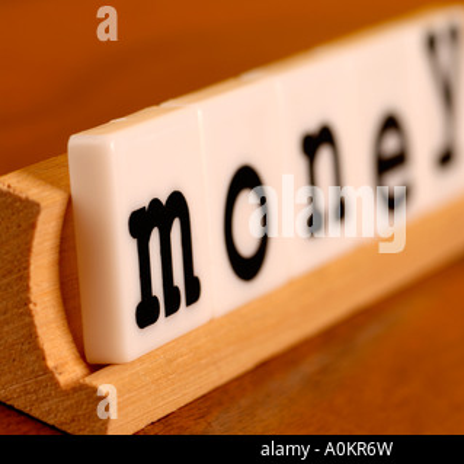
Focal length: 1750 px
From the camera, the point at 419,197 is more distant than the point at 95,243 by 0.037 metres.
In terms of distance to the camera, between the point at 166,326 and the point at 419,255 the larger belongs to the point at 419,255.
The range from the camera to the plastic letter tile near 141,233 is 0.136 metres.
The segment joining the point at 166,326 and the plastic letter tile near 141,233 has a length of 0.009 metres.
